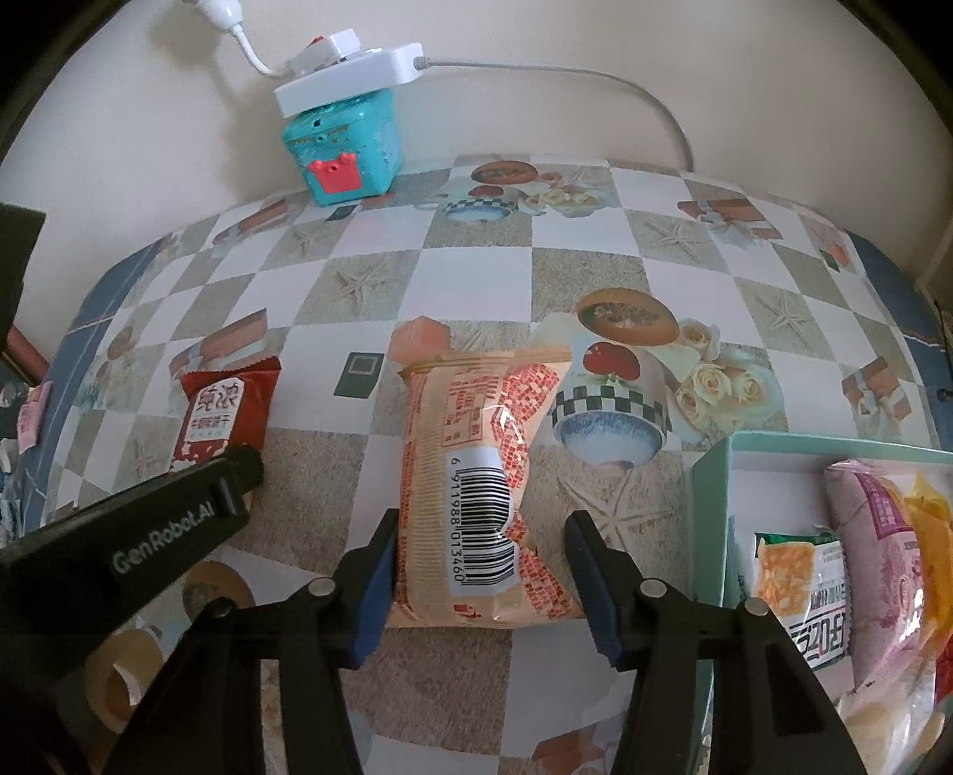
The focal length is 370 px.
> What distance separates the teal-rimmed box at pixel [713, 531] from the camera?
3.9 inches.
> Camera-to-barcode at pixel [477, 493] range?
3.6 inches.
> For this photo, is the orange snack packet at pixel [468, 563] or the teal toy box at pixel [345, 146] closer to the camera?
The orange snack packet.
> How wide do my fingers need to spread to hold the barcode at pixel [477, 493]?
0.6 inches.
> real length of the barcode at pixel [477, 493]?
1.4 inches.
> How far apart are the teal-rimmed box at pixel [713, 531] and the barcode at pixel [477, 493] in real space, point to point?
3.1 inches.
